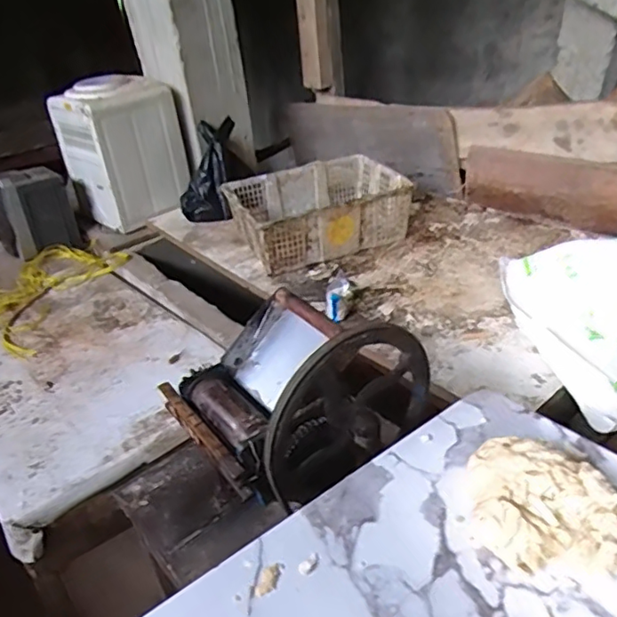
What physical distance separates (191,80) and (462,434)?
1.728 m

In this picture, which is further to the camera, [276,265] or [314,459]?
[276,265]

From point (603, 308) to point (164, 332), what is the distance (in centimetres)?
96.2

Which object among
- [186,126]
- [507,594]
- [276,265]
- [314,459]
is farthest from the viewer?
[186,126]

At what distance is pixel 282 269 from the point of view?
155.7cm

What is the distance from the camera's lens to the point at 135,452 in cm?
108.3

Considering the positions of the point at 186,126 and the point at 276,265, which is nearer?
the point at 276,265

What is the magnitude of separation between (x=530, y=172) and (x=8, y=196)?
1.614 m

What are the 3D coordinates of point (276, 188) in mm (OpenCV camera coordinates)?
(-96, -368, 1752)

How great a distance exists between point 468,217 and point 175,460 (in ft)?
3.765

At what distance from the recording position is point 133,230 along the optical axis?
1884 millimetres

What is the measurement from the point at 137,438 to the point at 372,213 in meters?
0.840

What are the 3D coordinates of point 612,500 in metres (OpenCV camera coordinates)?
(0.267, 0.169, 0.504)

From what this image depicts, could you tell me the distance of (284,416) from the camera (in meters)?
0.650

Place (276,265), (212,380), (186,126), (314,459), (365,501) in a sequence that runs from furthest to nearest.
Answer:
(186,126) → (276,265) → (212,380) → (314,459) → (365,501)

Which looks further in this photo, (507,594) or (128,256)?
(128,256)

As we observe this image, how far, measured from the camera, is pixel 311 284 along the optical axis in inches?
59.02

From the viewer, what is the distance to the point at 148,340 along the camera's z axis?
1.383 meters

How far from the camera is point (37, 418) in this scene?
1.180 meters

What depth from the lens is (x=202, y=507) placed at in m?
0.907

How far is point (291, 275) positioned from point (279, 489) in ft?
2.901

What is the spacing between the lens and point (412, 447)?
0.682m

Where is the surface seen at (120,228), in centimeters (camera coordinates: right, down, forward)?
(-63.1, -27.0, 192.7)
